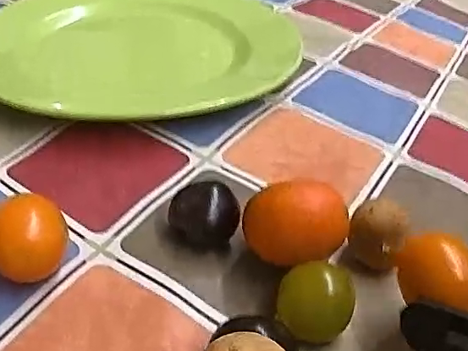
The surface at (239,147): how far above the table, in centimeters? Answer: 0.0
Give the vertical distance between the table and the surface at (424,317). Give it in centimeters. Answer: 2.9
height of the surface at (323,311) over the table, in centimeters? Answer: 1.7
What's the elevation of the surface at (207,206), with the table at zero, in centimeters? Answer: 1.9
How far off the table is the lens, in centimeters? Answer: 15.0
